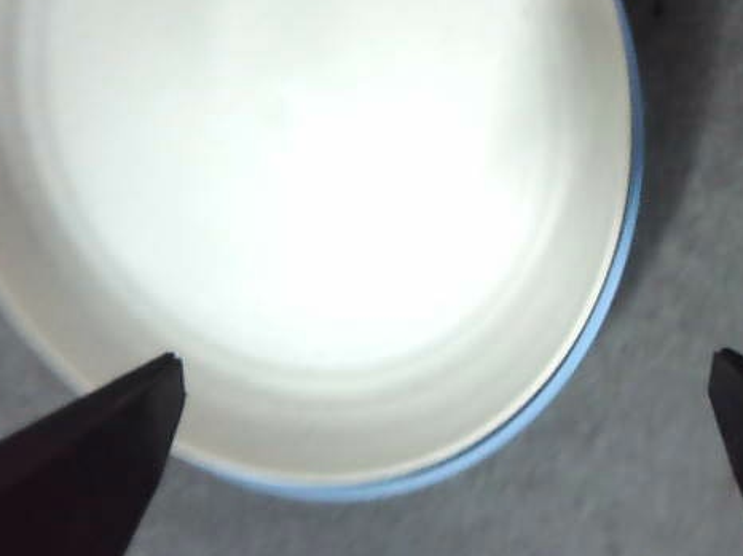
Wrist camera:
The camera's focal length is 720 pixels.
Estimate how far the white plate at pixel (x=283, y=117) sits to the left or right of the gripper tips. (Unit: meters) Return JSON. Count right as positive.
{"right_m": -0.050}
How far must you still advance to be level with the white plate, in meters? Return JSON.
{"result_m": 0.108}
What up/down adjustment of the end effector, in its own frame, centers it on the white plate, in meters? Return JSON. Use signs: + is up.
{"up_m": 0.018}
